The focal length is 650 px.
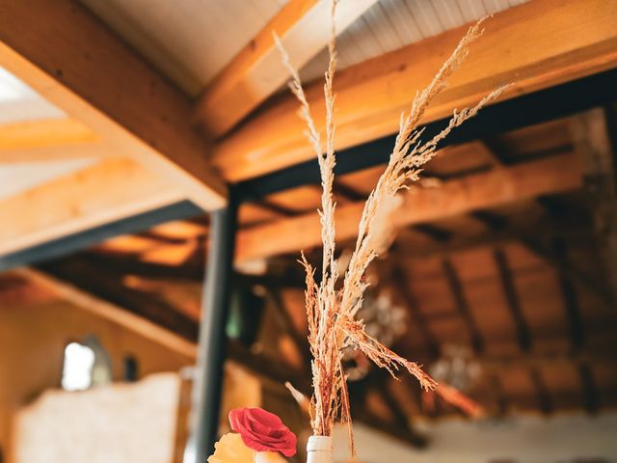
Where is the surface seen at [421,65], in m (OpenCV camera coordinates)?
(0.47, -0.69, 2.67)

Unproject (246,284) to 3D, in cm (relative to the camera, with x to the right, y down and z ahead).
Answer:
(-51, 43, 529)

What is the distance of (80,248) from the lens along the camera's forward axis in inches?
161

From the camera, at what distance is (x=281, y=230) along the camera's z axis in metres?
5.15

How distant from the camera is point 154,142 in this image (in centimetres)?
290

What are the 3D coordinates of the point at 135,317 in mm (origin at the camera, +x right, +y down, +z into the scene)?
(-1379, 688, 5156)

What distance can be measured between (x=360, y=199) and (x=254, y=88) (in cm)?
215

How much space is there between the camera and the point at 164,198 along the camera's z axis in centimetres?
352

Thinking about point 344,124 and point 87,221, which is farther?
point 87,221

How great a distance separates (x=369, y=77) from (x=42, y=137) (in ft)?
5.29

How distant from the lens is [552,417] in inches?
345

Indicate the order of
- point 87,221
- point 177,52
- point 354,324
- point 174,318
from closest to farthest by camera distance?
point 354,324
point 177,52
point 87,221
point 174,318

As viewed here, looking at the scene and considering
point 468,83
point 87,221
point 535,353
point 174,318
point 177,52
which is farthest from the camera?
point 535,353

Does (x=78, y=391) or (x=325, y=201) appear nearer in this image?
(x=325, y=201)

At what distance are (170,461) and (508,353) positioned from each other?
475cm

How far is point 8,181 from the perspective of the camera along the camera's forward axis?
418 centimetres

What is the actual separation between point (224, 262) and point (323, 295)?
212 cm

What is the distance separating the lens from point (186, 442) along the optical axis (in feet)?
18.5

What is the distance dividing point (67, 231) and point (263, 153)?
163 cm

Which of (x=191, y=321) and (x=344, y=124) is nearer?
(x=344, y=124)

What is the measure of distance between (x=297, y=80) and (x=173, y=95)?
178 cm

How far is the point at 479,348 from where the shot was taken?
8.37 m

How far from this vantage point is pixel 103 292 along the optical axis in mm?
4988
